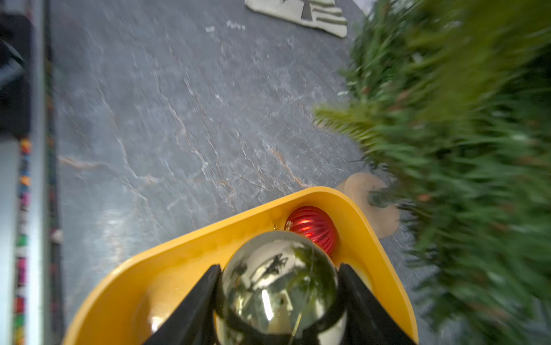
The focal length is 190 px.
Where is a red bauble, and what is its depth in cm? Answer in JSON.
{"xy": [313, 228], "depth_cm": 19.5}
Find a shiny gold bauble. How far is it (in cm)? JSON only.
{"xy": [280, 286], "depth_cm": 6.8}
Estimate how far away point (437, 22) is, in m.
0.067
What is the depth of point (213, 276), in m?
0.075
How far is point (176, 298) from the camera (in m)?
0.186
